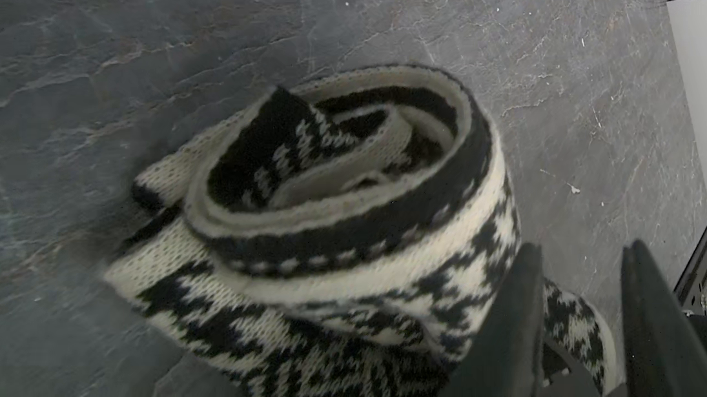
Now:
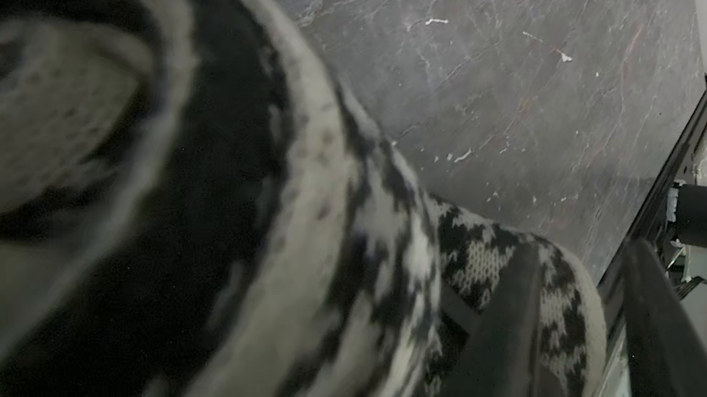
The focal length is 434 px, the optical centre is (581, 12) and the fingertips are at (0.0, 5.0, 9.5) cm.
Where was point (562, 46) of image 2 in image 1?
[572, 180]
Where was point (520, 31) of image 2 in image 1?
[537, 169]
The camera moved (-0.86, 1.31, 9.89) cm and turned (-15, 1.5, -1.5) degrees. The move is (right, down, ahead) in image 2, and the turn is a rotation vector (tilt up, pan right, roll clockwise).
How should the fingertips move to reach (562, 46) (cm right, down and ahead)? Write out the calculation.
Match in image 1: (572, 180)
Lens distortion: small, but non-square pixels can throw off triangulation
Depth: about 34.9 cm
Right of the camera = (x - centre x) * depth / focal length = (562 - 581) * 34.9 / 434 = -1.5 cm
Down from the camera = (y - centre y) * depth / focal length = (46 - 12) * 34.9 / 434 = 2.7 cm
Offset = (right, down, depth) - fingertips = (-1.5, 2.7, 34.9) - (0.0, 5.0, 9.5) = (-1.5, -2.3, 25.4) cm
Between the fingers? no
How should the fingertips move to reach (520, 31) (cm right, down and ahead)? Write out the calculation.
Match in image 1: (537, 169)
Lens distortion: small, but non-square pixels can throw off triangulation
Depth: about 30.0 cm
Right of the camera = (x - centre x) * depth / focal length = (520 - 581) * 30.0 / 434 = -4.2 cm
Down from the camera = (y - centre y) * depth / focal length = (31 - 12) * 30.0 / 434 = 1.3 cm
Offset = (right, down, depth) - fingertips = (-4.2, 1.3, 30.0) - (0.0, 5.0, 9.5) = (-4.2, -3.7, 20.5) cm
Between the fingers? no
